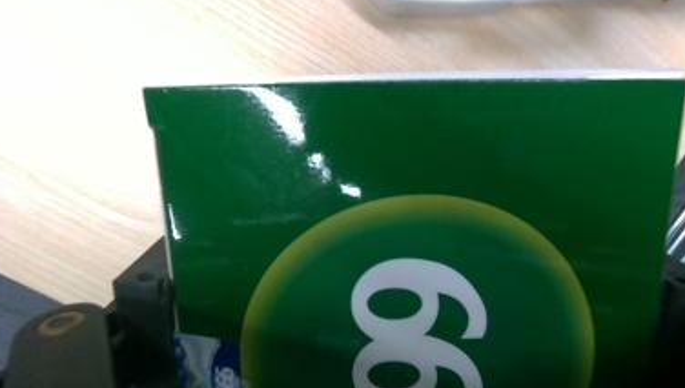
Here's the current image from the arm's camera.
Input: How much distance separates the camera from the surface at (350, 4)? Round it.
Output: 6 inches
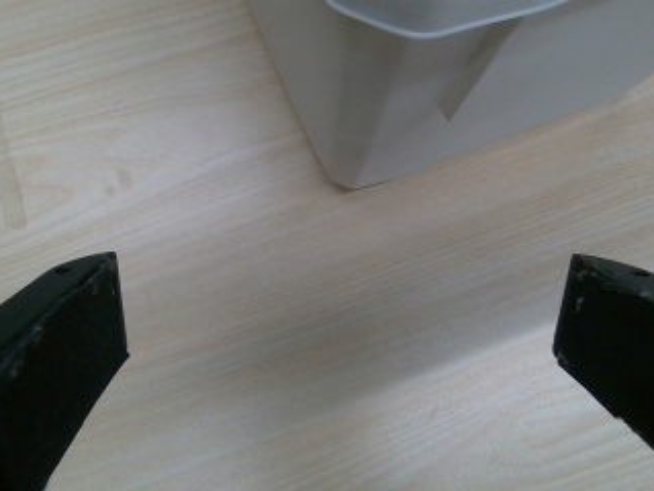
Input: How much distance separates the camera from the surface at (328, 154)? Round it.
Output: 7 inches
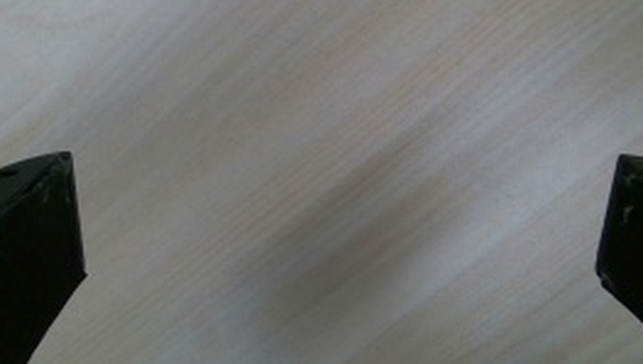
Input: How much distance separates the camera from the surface at (536, 174)? Round it.
Output: 6 inches
